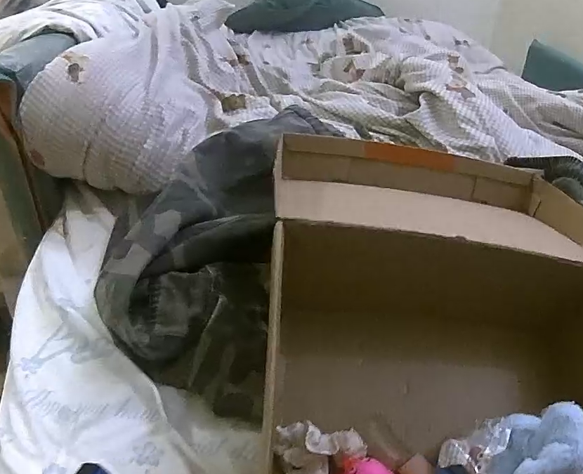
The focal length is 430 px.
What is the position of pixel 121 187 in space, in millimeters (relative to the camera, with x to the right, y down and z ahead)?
(-199, -67, 490)

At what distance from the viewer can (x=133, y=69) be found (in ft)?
1.650

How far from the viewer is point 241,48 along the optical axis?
88.1 centimetres

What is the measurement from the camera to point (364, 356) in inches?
13.12

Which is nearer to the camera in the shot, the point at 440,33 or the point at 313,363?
the point at 313,363

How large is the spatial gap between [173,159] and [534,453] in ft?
1.466

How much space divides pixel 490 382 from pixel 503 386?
0.045 ft

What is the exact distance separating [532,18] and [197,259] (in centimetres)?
179.8

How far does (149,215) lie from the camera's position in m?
0.361

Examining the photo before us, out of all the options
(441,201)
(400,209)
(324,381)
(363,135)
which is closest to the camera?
(324,381)

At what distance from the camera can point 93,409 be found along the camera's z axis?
0.946 feet

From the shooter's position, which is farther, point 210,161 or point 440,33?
point 440,33

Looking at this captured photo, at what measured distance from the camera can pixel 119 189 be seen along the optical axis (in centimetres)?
50.2

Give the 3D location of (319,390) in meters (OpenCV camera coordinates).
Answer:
(0.022, 0.115, 0.310)

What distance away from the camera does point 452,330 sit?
1.167 ft

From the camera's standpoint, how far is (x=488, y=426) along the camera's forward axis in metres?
0.265

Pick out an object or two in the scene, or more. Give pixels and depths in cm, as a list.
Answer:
- open cardboard box (453,303): 34.1 cm
- light blue fluffy cloth (546,455): 19.3 cm
- crumpled beige cloth (309,448): 24.8 cm
- rumpled duvet (278,71): 89.6 cm
- camouflage jacket (187,283): 33.5 cm

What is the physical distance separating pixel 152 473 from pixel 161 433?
0.032m
